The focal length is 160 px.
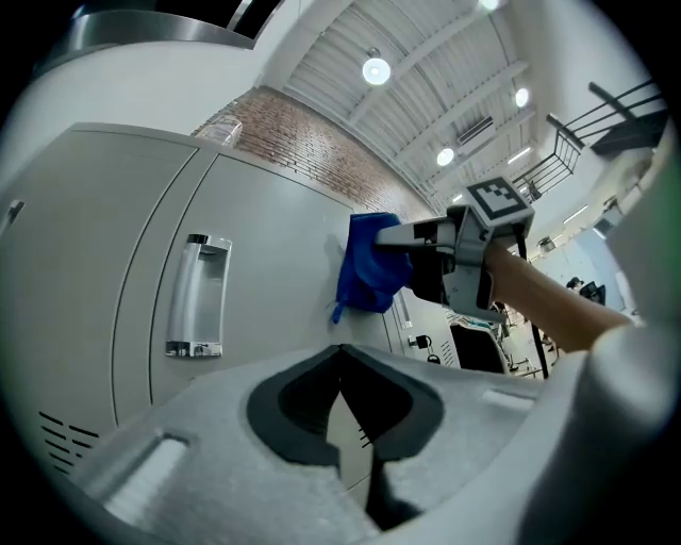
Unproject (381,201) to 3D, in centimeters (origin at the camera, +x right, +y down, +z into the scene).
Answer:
(48.1, -83.8, 182.0)

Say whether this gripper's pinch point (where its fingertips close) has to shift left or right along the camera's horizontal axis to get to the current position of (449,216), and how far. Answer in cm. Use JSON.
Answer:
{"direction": "right", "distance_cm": 11.3}

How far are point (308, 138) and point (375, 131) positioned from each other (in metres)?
2.755

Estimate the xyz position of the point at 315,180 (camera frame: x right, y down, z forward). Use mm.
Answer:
(-193, -674, 1094)

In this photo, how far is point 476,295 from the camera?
0.130 metres

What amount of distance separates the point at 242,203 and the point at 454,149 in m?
5.761

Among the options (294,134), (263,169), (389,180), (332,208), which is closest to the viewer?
(263,169)

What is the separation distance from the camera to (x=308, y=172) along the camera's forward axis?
107.9cm

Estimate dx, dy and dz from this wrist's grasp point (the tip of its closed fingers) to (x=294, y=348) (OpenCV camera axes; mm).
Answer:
(-51, 18, 26)

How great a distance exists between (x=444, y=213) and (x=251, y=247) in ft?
21.289

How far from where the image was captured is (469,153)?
3279mm

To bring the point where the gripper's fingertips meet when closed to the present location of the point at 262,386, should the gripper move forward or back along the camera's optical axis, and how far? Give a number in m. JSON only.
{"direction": "back", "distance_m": 0.055}

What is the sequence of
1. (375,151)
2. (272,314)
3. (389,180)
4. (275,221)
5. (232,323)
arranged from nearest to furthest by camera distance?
1. (232,323)
2. (272,314)
3. (275,221)
4. (389,180)
5. (375,151)

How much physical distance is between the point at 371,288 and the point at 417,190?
17.638 ft

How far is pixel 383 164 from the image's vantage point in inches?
126.99

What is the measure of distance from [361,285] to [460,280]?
112 mm

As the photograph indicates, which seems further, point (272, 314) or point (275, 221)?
point (275, 221)

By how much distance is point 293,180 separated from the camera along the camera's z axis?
24.3 centimetres

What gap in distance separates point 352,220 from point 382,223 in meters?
0.045

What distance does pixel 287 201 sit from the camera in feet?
0.702

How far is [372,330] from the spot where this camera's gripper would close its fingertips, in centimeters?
11.0

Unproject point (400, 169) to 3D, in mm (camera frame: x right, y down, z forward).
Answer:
(1602, -2753, 3798)

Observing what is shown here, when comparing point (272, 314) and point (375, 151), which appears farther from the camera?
point (375, 151)

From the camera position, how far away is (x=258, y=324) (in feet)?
0.412

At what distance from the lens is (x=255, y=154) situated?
2.665 feet

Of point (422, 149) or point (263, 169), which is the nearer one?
point (263, 169)

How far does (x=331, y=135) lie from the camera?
195.8 centimetres
